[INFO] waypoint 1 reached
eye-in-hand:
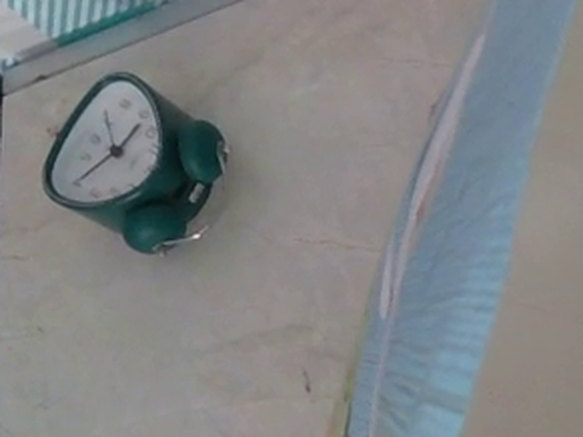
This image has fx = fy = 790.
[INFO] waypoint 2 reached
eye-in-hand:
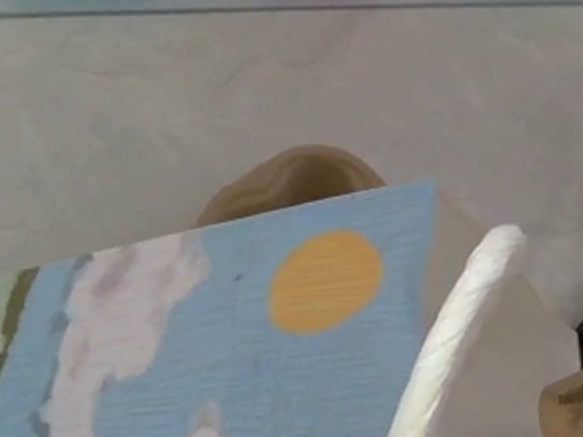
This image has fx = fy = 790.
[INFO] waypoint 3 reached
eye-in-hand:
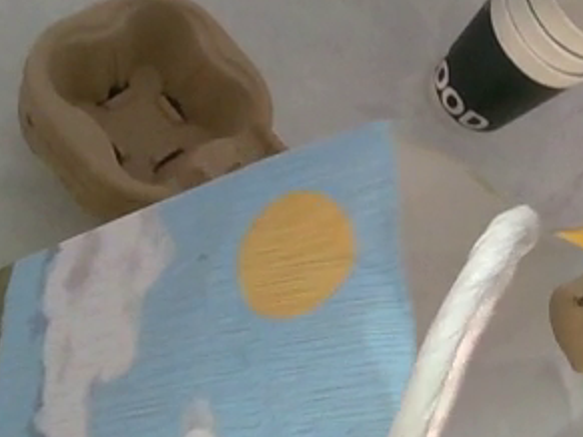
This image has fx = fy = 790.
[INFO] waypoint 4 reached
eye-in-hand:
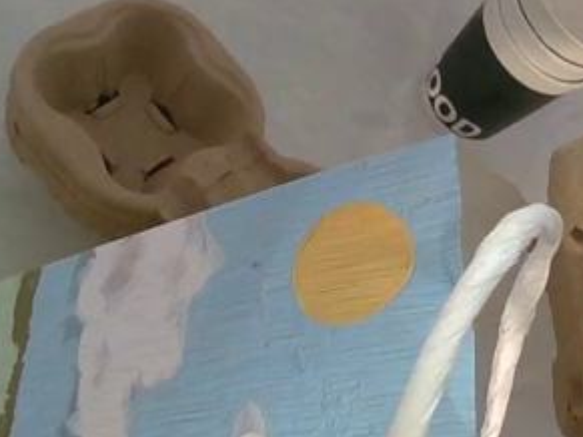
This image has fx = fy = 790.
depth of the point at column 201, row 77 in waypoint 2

0.511 m from the camera.

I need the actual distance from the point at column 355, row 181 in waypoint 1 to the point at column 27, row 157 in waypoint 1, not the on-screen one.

0.258 m

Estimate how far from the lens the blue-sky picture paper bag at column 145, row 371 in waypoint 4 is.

Approximately 0.203 m.

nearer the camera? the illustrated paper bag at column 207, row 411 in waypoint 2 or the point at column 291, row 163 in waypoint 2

The illustrated paper bag at column 207, row 411 in waypoint 2 is nearer.

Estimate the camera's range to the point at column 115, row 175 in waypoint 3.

I'd estimate 0.369 m.

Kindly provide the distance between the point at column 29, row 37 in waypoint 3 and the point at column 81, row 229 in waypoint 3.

Estimated: 0.118 m.

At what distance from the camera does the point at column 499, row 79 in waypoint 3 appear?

Around 0.499 m.

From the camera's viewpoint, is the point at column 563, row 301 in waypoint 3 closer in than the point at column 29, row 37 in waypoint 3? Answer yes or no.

yes

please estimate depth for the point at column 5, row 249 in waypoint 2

0.440 m.

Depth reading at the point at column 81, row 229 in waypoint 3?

Looks like 0.436 m.

